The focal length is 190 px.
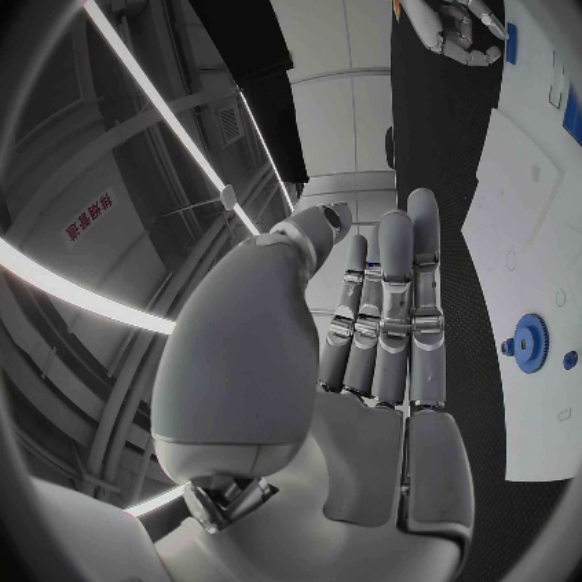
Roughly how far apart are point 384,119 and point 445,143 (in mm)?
1368

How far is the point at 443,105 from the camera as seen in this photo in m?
0.251

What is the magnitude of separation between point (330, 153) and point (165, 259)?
2490mm

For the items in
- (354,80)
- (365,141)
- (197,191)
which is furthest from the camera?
(197,191)

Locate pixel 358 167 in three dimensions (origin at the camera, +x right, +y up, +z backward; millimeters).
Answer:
(680, 1019, -1682)

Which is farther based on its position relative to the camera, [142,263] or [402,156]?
[142,263]

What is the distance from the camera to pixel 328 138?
1.516 m

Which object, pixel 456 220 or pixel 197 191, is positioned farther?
pixel 197 191

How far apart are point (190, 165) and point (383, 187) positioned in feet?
10.027

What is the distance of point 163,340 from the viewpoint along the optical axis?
6.096ft

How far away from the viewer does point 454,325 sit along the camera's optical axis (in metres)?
0.303

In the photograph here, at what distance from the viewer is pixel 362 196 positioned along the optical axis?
89.39 inches

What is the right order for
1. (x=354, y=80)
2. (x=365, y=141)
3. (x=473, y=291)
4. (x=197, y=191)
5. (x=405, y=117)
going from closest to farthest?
(x=473, y=291) → (x=405, y=117) → (x=354, y=80) → (x=365, y=141) → (x=197, y=191)

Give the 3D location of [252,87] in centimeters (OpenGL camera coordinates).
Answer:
(-36.1, 138.8, -123.0)

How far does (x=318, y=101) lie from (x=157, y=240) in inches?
97.94

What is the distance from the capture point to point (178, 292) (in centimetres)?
215.4

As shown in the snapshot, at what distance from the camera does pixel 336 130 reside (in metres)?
1.428

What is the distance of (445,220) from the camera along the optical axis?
341 mm

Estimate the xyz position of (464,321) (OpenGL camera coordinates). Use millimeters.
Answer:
(332, -51, -265)

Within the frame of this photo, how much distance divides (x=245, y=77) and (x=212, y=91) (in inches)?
69.29

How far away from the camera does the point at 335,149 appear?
1.589m

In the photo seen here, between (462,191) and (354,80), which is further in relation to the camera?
(354,80)

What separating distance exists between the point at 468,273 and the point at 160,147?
3.425 m
